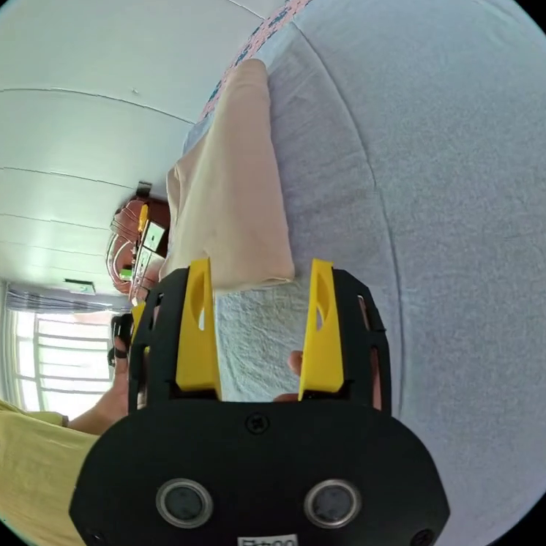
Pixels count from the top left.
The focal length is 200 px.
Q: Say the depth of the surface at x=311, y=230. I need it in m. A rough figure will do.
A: 0.18 metres.
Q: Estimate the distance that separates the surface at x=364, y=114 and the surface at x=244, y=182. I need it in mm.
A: 130 millimetres.
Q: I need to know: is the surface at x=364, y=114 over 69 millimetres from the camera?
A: Yes.
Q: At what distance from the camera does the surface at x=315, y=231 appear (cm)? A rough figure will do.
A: 17 centimetres.
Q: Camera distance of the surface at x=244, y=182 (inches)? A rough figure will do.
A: 7 inches.
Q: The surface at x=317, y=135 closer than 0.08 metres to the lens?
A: No.
